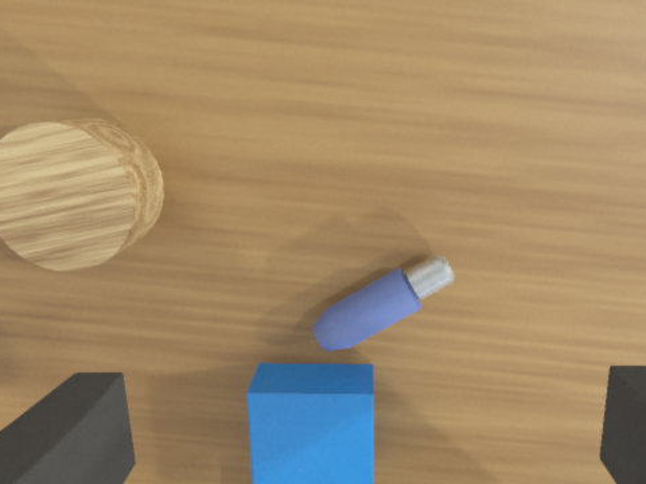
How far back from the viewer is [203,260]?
18.1cm

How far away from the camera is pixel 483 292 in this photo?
17.6 centimetres

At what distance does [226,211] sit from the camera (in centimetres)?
17.6

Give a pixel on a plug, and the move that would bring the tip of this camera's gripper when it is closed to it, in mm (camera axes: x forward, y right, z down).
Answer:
(381, 304), offset (62, 10, -14)

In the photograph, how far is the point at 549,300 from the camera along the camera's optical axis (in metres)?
0.17

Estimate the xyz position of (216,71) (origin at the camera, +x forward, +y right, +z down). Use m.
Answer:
(0.165, -0.031, -0.050)

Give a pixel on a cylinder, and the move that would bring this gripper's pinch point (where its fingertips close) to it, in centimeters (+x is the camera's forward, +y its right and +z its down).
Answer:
[72,191], offset (5.2, -7.6, -4.6)

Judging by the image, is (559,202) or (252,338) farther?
(252,338)

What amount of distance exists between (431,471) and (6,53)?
7.60 inches

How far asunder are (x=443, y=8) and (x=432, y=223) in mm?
63

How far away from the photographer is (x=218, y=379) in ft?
0.63

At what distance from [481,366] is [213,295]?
0.09 metres

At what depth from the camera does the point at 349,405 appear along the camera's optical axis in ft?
0.55

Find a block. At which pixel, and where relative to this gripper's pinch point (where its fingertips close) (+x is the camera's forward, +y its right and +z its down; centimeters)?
[311, 424], offset (6.8, -1.2, 2.4)

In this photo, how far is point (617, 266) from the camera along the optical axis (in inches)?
6.68

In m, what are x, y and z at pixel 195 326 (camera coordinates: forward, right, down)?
(0.188, -0.042, 0.028)

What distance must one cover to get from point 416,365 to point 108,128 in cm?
12.1

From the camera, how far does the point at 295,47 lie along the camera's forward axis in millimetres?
161

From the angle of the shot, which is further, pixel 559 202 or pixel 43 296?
pixel 43 296
